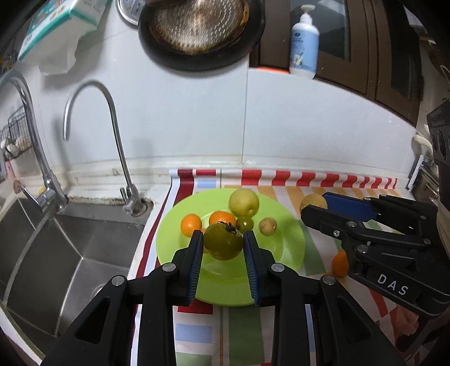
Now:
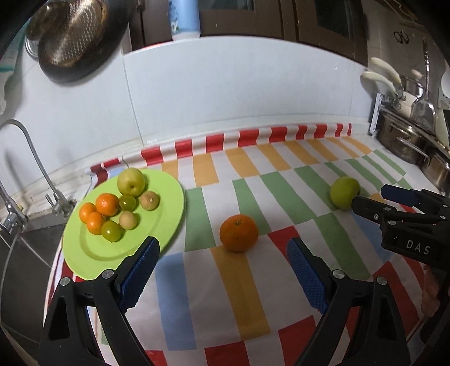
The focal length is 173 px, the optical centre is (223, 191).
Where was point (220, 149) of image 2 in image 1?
[307, 186]
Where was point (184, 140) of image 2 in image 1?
[284, 170]
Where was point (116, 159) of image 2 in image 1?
[212, 170]
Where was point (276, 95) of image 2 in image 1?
[355, 147]
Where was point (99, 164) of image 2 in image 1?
[190, 169]
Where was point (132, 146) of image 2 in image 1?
[230, 161]
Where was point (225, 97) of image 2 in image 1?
[322, 140]
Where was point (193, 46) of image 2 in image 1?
[311, 86]
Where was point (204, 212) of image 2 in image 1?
[313, 243]
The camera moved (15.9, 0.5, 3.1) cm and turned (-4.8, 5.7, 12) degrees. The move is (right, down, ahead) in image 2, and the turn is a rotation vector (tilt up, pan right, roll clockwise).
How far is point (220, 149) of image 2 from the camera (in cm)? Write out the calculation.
Same point in image 1: (307, 186)
Lens distortion: too large to triangulate
Depth by eye ≈ 36.5 cm
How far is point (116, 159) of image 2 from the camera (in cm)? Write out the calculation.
Same point in image 1: (212, 170)
Lens distortion: too large to triangulate
Depth by eye ≈ 31.4 cm
